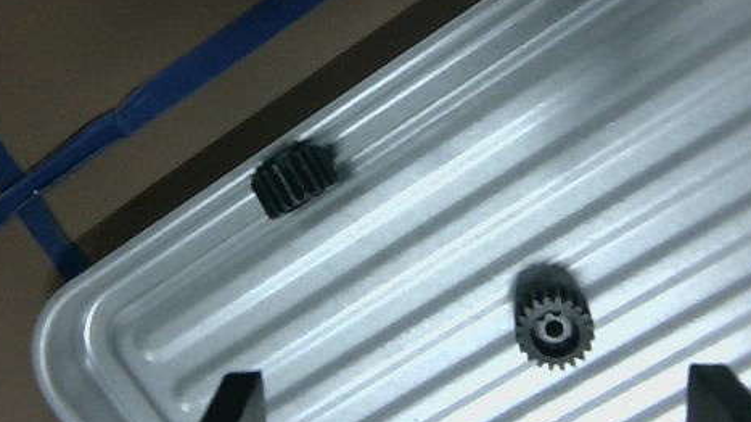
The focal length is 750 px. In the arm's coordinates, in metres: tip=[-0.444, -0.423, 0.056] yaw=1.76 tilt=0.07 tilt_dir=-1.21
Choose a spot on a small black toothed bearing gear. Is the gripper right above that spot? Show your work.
Small black toothed bearing gear: pixel (554, 330)
Spot straight below the gripper: (472, 293)
Offset right in the picture ≈ 0.023 m
Offset up in the picture ≈ -0.008 m
Picture right, in the arm's axes = (cos(yaw), sin(yaw)) = (cos(1.76), sin(1.76)) = (-0.188, 0.982)
Picture up, in the arm's axes = (-sin(yaw), cos(yaw)) = (-0.982, -0.188)
Move = offset right · picture right + offset up · picture up = 0.023 · (-0.188, 0.982) + (-0.008) · (-0.982, -0.188) = (0.004, 0.024) m
Goal = tip + move = (-0.444, -0.423) + (0.004, 0.024) = (-0.440, -0.399) m
Length of the move = √(0.004² + 0.024²) = 0.024 m
Lined up (within 0.02 m)? 0.024 ≥ 0.02, so no
